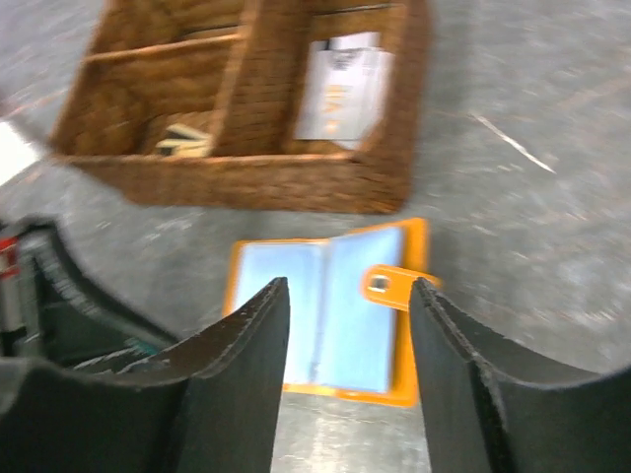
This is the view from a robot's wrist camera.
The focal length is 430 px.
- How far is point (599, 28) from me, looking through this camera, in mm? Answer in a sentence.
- In camera coordinates, point (599, 28) has a depth of 274mm.
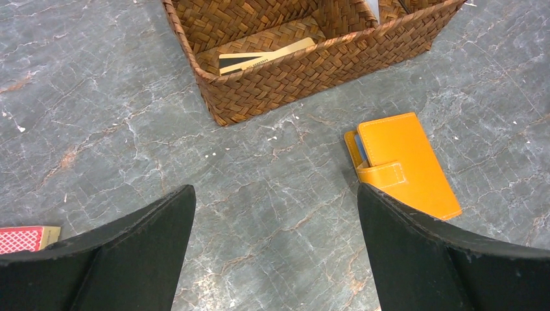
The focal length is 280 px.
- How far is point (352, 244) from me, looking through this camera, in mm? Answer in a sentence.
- In camera coordinates, point (352, 244) has a depth of 249mm.
